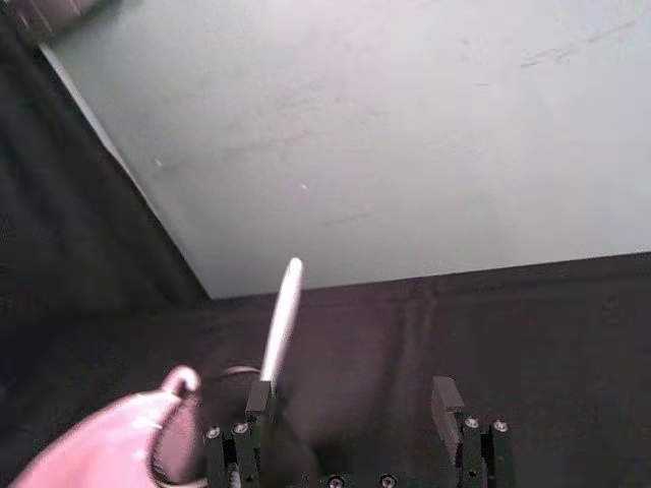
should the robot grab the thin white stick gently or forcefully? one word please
gently
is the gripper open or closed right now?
it's open, with a wide gap between the two black jaws.
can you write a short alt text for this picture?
a robot gripper's view of a pink object and a thin white stick near dark cloth and a pale grey surface.
At what distance from the camera does the spot at pixel (283, 321) appear (millimeters)? A rough figure will do.
240 millimetres
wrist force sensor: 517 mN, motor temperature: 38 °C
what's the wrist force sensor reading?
517 mN
How far is it from the spot at pixel (283, 321) over to the point at (519, 243) (millimeters)? A rough figure will do.
624 millimetres
